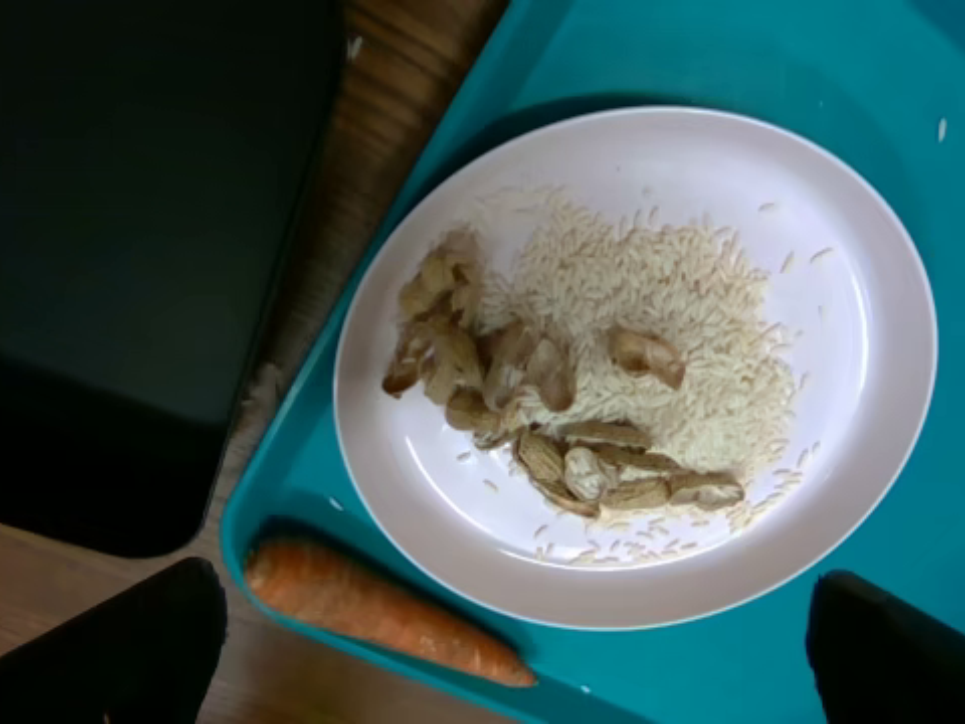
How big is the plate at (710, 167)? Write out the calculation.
Actual size: about 18.2 cm
Opposite edges: (336, 368), (935, 368)
Size in pixels = 935 - 336 = 599 px
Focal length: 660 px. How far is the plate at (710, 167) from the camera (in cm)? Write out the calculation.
Depth = focal length * actual size / size in pixels = 660 * 18.2 / 599 = 20.1 cm
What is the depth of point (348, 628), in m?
0.239
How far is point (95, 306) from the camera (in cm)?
20.8
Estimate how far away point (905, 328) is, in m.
0.198
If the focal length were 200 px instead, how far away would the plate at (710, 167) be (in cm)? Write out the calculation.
Depth = focal length * actual size / size in pixels = 200 * 18.2 / 599 = 6.1 cm
